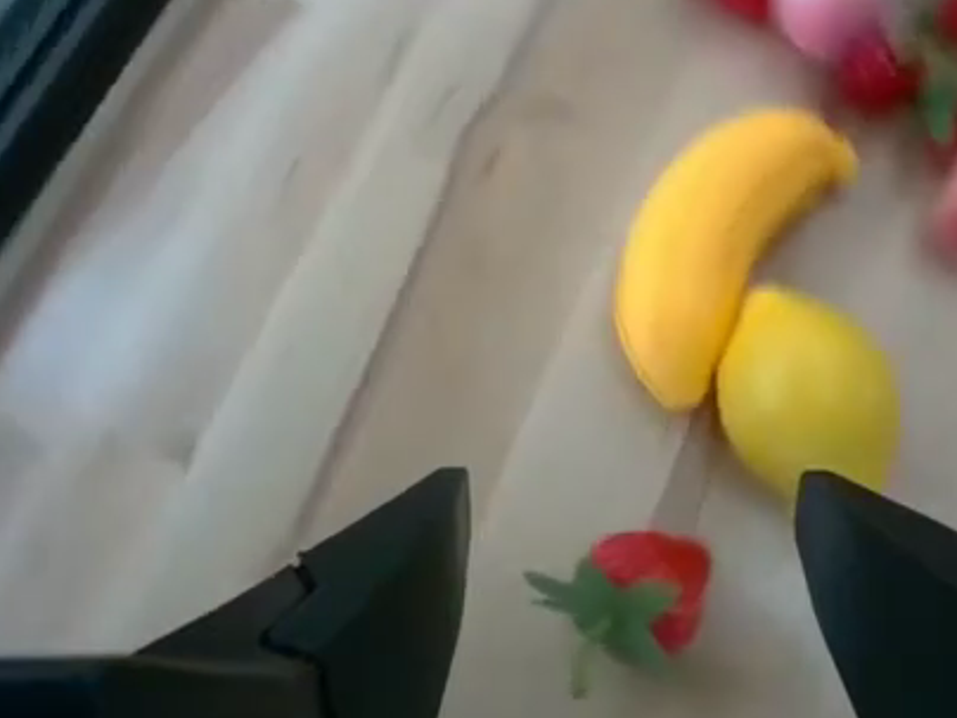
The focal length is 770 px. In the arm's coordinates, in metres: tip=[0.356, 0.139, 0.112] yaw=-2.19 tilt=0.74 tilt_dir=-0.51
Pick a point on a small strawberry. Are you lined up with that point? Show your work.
Small strawberry: at (631, 598)
Going straight down, the gripper lands at: (643, 577)
Error right in the picture ~ -0.003 m
Error up in the picture ~ -0.005 m
Picture right, in the arm's axes = (cos(yaw), sin(yaw)) = (cos(-2.19), sin(-2.19)) = (-0.580, -0.814)
Picture up, in the arm's axes = (-sin(yaw), cos(yaw)) = (0.814, -0.580)
Move = error right * picture right + error up * picture up = -0.003 * (-0.580, -0.814) + (-0.005) * (0.814, -0.580) = (-0.002, 0.005) m
Target = tip + move = (0.356, 0.139) + (-0.002, 0.005) = (0.354, 0.144) m
Length of the move = sqrt((-0.002)**2 + 0.005**2) = 0.005 m
Lined up (within 0.02 m)? 0.005 < 0.02, so yes
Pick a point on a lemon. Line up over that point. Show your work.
Lemon: at (808, 404)
Going straight down, the gripper lands at: (643, 577)
Error right in the picture ~ 0.041 m
Error up in the picture ~ 0.037 m
Picture right, in the arm's axes = (cos(yaw), sin(yaw)) = (cos(-2.19), sin(-2.19)) = (-0.580, -0.814)
Picture up, in the arm's axes = (-sin(yaw), cos(yaw)) = (0.814, -0.580)
Move = error right * picture right + error up * picture up = 0.041 * (-0.580, -0.814) + 0.037 * (0.814, -0.580) = (0.006, -0.055) m
Target = tip + move = (0.356, 0.139) + (0.006, -0.055) = (0.362, 0.084) m
Length of the move = sqrt(0.006**2 + (-0.055)**2) = 0.055 m
Already lined up (within 0.02 m)? 0.055 >= 0.02, so no
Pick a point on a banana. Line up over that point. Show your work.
Banana: at (761, 167)
Going straight down, the gripper lands at: (643, 577)
Error right in the picture ~ 0.037 m
Error up in the picture ~ 0.106 m
Picture right, in the arm's axes = (cos(yaw), sin(yaw)) = (cos(-2.19), sin(-2.19)) = (-0.580, -0.814)
Picture up, in the arm's axes = (-sin(yaw), cos(yaw)) = (0.814, -0.580)
Move = error right * picture right + error up * picture up = 0.037 * (-0.580, -0.814) + 0.106 * (0.814, -0.580) = (0.065, -0.092) m
Target = tip + move = (0.356, 0.139) + (0.065, -0.092) = (0.421, 0.047) m
Length of the move = sqrt(0.065**2 + (-0.092)**2) = 0.113 m
Already lined up (within 0.02 m)? 0.113 >= 0.02, so no
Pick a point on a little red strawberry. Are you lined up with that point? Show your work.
Little red strawberry: at (877, 79)
Going straight down, the gripper lands at: (643, 577)
Error right in the picture ~ 0.075 m
Error up in the picture ~ 0.139 m
Picture right, in the arm's axes = (cos(yaw), sin(yaw)) = (cos(-2.19), sin(-2.19)) = (-0.580, -0.814)
Picture up, in the arm's axes = (-sin(yaw), cos(yaw)) = (0.814, -0.580)
Move = error right * picture right + error up * picture up = 0.075 * (-0.580, -0.814) + 0.139 * (0.814, -0.580) = (0.070, -0.142) m
Target = tip + move = (0.356, 0.139) + (0.070, -0.142) = (0.426, -0.003) m
Length of the move = sqrt(0.070**2 + (-0.142)**2) = 0.158 m
Lined up (within 0.02 m)? 0.158 >= 0.02, so no
